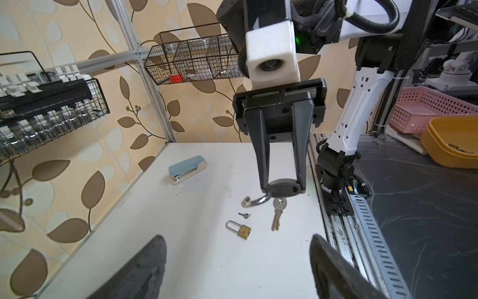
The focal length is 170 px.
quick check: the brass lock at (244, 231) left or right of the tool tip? Right
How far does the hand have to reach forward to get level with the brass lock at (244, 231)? ~0.26 m
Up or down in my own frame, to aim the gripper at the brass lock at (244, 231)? Down
